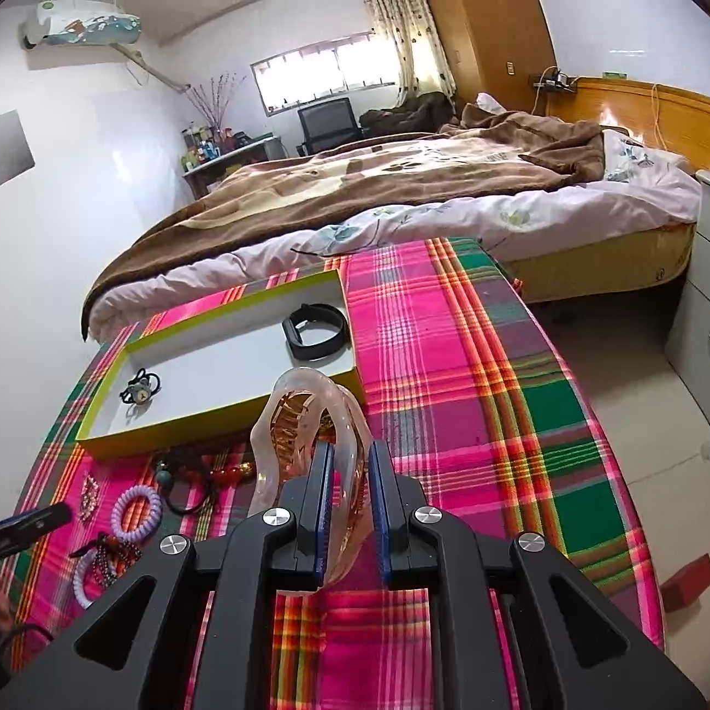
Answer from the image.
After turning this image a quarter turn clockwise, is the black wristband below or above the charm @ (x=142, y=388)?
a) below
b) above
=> a)
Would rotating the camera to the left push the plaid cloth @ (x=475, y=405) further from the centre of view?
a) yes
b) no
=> a)
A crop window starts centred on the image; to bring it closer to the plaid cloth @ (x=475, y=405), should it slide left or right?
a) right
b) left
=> a)
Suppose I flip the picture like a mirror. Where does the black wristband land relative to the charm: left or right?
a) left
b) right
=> a)
